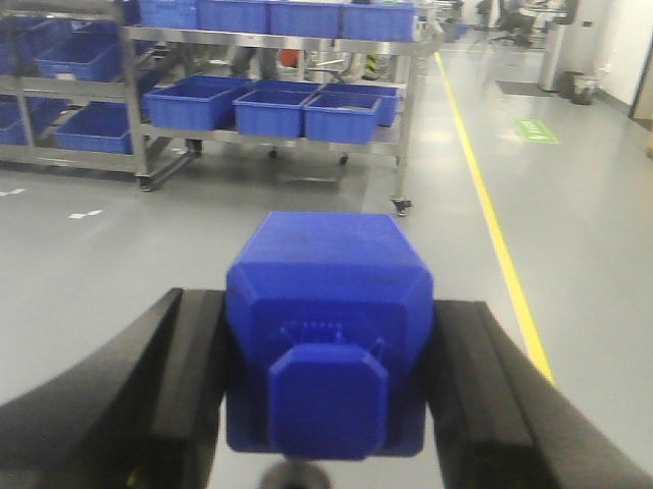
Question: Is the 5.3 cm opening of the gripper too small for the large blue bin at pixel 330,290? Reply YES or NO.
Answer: NO

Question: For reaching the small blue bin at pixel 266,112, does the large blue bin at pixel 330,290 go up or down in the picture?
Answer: up

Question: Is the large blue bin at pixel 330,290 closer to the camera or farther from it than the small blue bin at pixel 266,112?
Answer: closer

